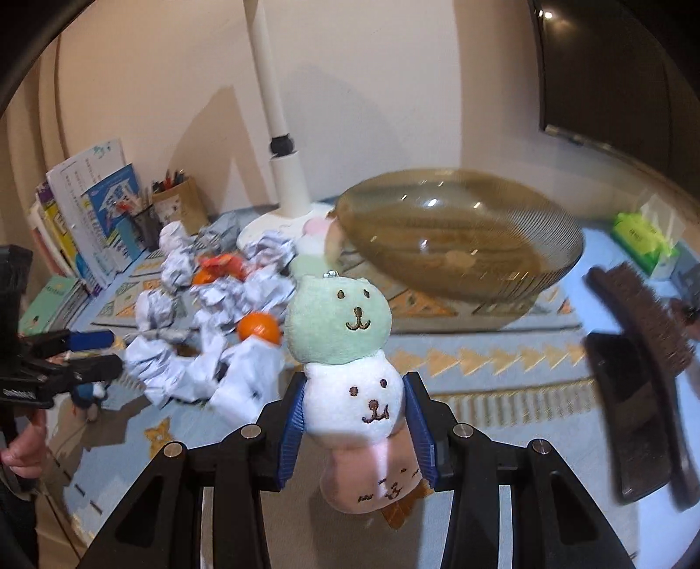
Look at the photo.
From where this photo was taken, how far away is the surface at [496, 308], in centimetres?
23.3 centimetres
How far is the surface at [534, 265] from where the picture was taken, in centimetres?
26.7 centimetres
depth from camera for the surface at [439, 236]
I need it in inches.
12.9 inches
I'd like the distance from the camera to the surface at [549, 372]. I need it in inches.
6.8 inches
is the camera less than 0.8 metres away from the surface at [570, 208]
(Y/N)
Y
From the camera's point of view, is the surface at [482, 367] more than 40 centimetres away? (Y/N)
N
